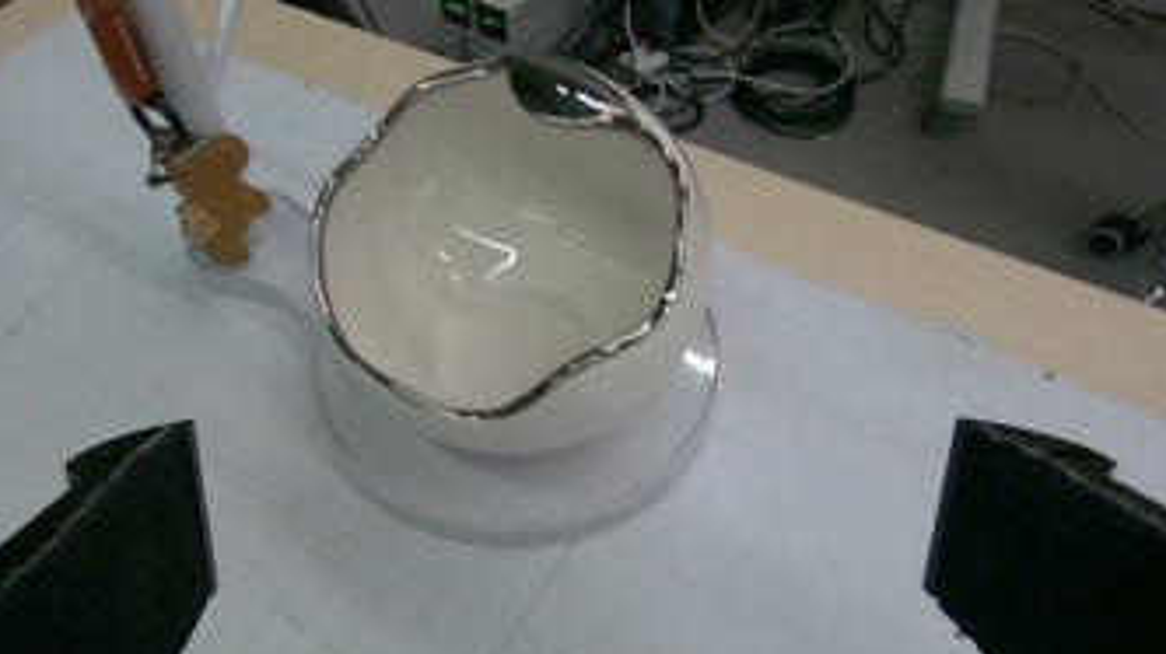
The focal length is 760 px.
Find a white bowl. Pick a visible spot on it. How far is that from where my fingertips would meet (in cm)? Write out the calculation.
Where the fingertips would meet: pixel (546, 463), depth ≈ 11.2 cm
White bowl: pixel (509, 225), depth ≈ 30.2 cm
Forward = object depth − fingertip depth = 30.2 − 11.2 = 19.0 cm
Right of the fingertips ≈ 0.0 cm
Down from the fingertips ≈ -8.3 cm
Total distance = √(forward² + right² + down²) = √(19.0² + 0.0² + (-8.3)²) = 20.7 cm
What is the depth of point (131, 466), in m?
0.072
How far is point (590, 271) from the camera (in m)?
0.294
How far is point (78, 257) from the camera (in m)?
0.379
